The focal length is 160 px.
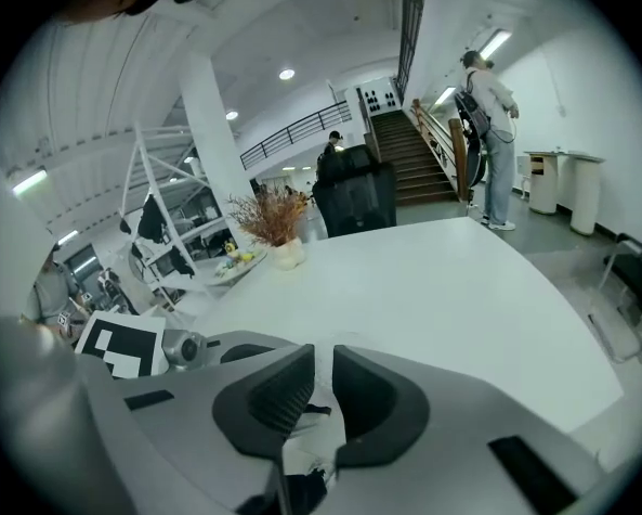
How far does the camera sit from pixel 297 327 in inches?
10.96

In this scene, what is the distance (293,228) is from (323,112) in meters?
6.431

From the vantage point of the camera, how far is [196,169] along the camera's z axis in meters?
1.136

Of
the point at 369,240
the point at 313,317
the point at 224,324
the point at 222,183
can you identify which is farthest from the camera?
the point at 222,183

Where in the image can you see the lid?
(310, 451)

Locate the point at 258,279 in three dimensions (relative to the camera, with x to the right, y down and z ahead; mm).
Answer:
(-201, 68, 506)

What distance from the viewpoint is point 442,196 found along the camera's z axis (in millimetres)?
2083

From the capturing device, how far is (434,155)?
247.9cm

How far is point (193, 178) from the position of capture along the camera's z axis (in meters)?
1.068

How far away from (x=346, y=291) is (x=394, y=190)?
0.755 meters

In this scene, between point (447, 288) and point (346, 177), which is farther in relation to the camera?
point (346, 177)

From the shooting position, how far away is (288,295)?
378 mm

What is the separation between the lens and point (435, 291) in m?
0.243

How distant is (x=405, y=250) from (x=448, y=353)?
0.924 feet

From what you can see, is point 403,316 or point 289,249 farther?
point 289,249

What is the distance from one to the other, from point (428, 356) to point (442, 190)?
114.78 inches

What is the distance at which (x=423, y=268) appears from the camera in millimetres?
306

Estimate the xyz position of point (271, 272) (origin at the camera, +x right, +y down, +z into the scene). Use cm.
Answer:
(-16.2, 4.9, 51.9)
